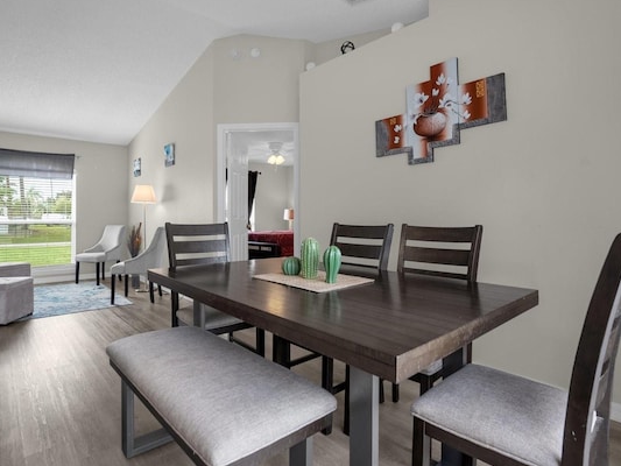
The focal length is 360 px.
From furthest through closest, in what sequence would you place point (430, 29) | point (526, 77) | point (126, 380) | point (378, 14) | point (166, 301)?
point (166, 301), point (378, 14), point (430, 29), point (526, 77), point (126, 380)

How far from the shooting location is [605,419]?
3.18ft

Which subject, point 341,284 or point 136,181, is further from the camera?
point 136,181

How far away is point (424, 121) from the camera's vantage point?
252 cm

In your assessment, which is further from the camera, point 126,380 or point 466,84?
point 466,84

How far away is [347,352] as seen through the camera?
800 mm

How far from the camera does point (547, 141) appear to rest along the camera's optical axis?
2.00 meters

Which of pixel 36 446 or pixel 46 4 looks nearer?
pixel 36 446

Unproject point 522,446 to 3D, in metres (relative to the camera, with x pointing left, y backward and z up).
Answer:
(-0.49, -0.84, -0.50)

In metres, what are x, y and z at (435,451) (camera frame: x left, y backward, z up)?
(-0.54, -1.57, -0.94)

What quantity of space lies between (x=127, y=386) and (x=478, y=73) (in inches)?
99.9

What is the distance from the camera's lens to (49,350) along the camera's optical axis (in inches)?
109

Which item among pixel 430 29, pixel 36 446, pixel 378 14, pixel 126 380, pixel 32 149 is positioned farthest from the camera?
pixel 32 149

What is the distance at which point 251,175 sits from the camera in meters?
8.12

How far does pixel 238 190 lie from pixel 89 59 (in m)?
2.12

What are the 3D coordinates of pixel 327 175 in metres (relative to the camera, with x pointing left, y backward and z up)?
(-0.16, -3.23, 0.52)

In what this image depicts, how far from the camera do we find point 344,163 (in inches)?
122

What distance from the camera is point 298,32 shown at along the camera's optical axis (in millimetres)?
3593

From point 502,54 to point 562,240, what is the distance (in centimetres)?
115

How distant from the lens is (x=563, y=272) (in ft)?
6.49

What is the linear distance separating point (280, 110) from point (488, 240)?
2510mm

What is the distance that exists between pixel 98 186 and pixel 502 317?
6.64m

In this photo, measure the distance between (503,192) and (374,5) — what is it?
1.91 meters
